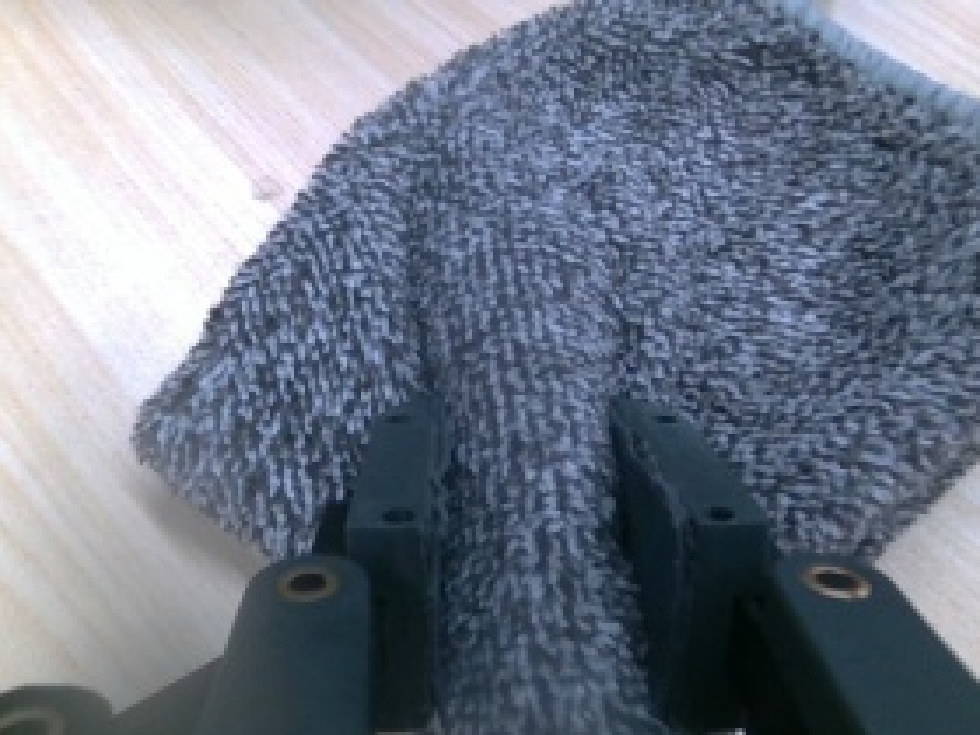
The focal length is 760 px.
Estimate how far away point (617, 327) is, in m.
0.11
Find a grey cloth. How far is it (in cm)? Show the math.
Pixel: (698, 229)
Edges: (333, 149), (876, 552)
Size in pixels = sqrt((876 - 333)^2 + (552 - 149)^2) = 676 px
Real size: about 10.4 cm
Depth = focal length * real size / size in pixels = 760 * 10.4 / 676 = 11.7 cm
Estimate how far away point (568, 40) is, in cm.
15.7
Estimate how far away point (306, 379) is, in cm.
10.0
